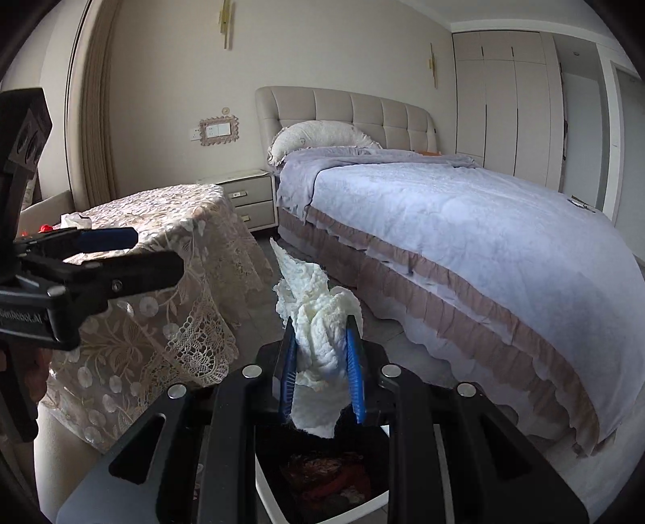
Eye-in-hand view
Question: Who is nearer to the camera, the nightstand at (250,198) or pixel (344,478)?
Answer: Pixel (344,478)

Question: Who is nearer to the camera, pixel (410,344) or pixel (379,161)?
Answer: Pixel (410,344)

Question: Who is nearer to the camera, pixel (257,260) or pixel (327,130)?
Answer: Pixel (257,260)

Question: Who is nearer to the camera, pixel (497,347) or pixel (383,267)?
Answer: Pixel (497,347)

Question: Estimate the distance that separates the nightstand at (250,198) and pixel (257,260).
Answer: 92.1 centimeters

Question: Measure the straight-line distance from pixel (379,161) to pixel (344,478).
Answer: 137.6 centimeters

